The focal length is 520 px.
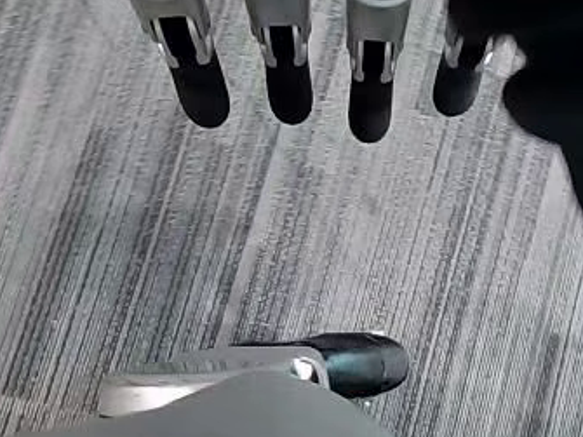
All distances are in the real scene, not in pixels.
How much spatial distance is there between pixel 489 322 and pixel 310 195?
0.252 meters

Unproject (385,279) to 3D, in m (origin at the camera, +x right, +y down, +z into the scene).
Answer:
(0.107, 0.069, 0.584)

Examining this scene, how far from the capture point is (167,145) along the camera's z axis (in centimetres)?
61.2

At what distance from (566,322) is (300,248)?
32.2 centimetres

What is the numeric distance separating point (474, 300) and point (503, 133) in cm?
20.2

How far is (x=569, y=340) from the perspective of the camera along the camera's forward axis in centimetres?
57.4

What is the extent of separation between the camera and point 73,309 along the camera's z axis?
22.74 inches

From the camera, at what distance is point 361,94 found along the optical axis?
7.02 inches

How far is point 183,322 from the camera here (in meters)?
0.574

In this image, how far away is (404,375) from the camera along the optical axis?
1.826 feet

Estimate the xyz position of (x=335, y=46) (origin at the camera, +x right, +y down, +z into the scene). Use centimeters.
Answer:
(5.3, -19.8, 63.8)

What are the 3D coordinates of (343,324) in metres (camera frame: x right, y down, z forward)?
(0.058, 0.118, 0.573)

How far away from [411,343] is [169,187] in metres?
0.321

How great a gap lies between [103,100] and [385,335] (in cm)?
40.4

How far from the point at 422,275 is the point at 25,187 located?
17.45 inches

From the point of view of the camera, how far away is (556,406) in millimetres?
558

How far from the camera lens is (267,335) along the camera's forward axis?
57.2 cm

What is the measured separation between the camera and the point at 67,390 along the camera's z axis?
559 millimetres
